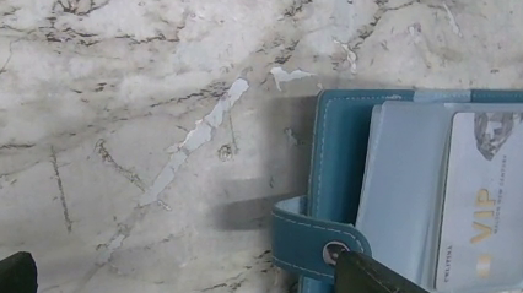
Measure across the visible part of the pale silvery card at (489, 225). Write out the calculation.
Actual size ≈ 8.9 cm
Edges: (482, 291), (502, 109)
Size in the image = √((502 - 482)² + (291 - 109)²) = 183 px
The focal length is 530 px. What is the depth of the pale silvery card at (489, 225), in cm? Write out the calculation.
Distance = focal length × actual size / size in the image = 530 × 8.9 / 183 = 25.8 cm
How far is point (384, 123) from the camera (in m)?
0.21
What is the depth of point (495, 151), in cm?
24.8
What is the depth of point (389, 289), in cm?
11.0
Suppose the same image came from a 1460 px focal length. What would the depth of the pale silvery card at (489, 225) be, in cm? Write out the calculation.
Distance = focal length × actual size / size in the image = 1460 × 8.9 / 183 = 71.0 cm
